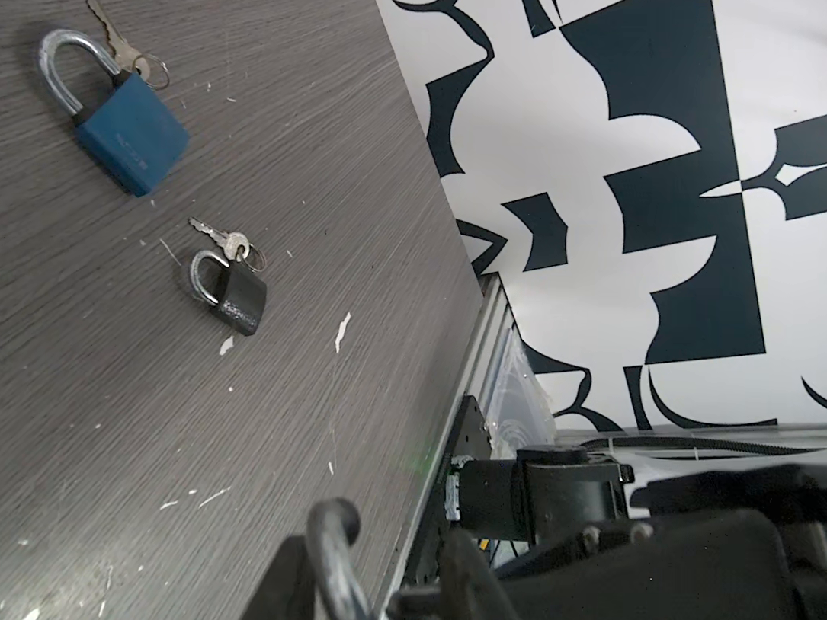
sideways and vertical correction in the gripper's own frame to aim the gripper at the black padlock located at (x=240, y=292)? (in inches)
left 2.8 in, then down 1.9 in
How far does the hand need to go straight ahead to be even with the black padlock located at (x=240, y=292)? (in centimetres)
19.1 cm
